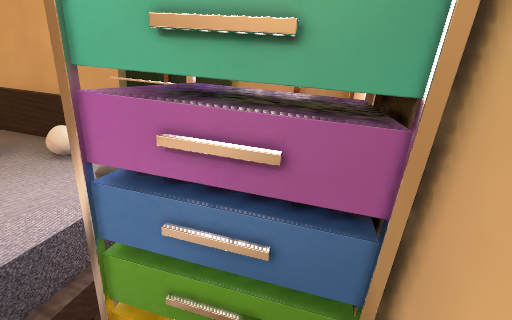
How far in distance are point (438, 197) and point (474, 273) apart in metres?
0.10

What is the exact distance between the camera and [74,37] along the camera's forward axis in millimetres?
392

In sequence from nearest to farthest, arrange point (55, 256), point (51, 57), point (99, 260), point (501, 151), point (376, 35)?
point (501, 151) → point (376, 35) → point (99, 260) → point (55, 256) → point (51, 57)

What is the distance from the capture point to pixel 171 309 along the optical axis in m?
0.54

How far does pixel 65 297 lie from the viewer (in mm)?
994

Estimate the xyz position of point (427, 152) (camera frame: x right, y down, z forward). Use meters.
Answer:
(0.211, -0.009, 0.309)

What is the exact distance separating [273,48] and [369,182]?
22.3 centimetres

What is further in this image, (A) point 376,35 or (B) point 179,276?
(B) point 179,276

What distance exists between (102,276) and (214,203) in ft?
1.10

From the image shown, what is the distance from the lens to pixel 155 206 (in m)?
0.46

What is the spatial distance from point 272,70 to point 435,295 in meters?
0.33

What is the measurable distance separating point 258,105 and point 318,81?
127mm

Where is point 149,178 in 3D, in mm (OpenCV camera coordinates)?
(-218, 38, 515)

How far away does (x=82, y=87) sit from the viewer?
204.4cm

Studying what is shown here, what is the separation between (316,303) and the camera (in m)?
0.47

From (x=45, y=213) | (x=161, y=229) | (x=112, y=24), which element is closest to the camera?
(x=112, y=24)

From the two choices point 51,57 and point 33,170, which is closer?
point 33,170

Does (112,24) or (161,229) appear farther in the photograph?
(161,229)

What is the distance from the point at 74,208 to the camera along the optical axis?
1.14 meters

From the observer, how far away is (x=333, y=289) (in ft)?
1.38

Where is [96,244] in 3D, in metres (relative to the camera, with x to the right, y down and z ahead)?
(-0.330, 0.175, 0.520)

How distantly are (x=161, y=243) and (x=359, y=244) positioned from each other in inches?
14.03

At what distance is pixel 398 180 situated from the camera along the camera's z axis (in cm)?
33.8
